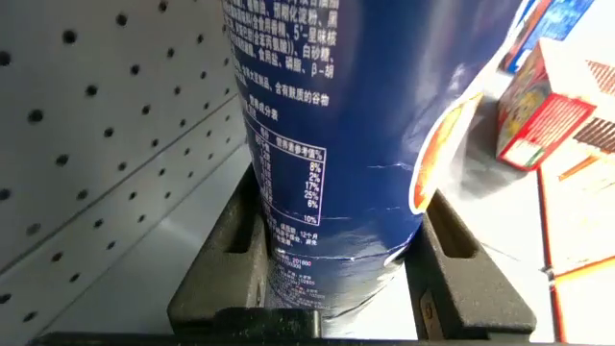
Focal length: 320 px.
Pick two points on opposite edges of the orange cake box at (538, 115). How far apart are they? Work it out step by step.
Actual size ≈ 13.7 cm
Edges: (507, 161), (580, 56)
Size in pixels = √((580 − 507)² + (161 − 56)²) = 128 px
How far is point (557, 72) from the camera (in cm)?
30.5
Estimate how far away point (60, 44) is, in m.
0.122
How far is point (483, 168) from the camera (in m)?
0.327
